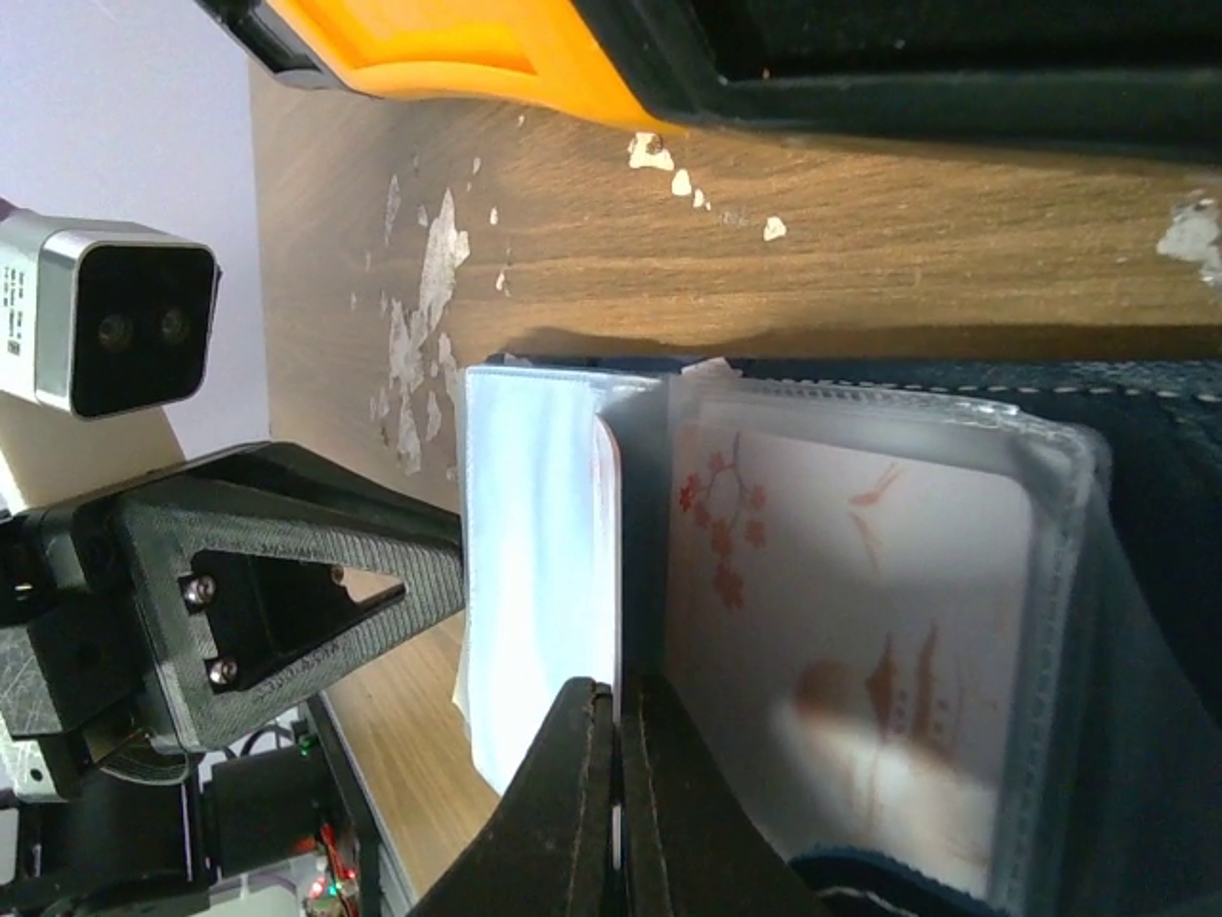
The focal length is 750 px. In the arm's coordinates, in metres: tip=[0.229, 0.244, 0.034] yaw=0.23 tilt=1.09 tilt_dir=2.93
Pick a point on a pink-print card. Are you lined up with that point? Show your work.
Pink-print card: at (846, 591)
Spot straight below the gripper: (698, 698)
Error right in the picture ≈ 0.026 m
Error up in the picture ≈ 0.020 m
Picture right, in the arm's axes = (cos(yaw), sin(yaw)) = (cos(0.23), sin(0.23)) = (0.974, 0.228)
Picture up, in the arm's axes = (-sin(yaw), cos(yaw)) = (-0.228, 0.974)
Move = error right × picture right + error up × picture up = 0.026 × (0.974, 0.228) + 0.020 × (-0.228, 0.974) = (0.021, 0.025) m
Target = tip + move = (0.229, 0.244) + (0.021, 0.025) = (0.250, 0.269) m
Length of the move = √(0.021² + 0.025²) = 0.033 m
Lined up (within 0.02 m)? 0.033 ≥ 0.02, so no
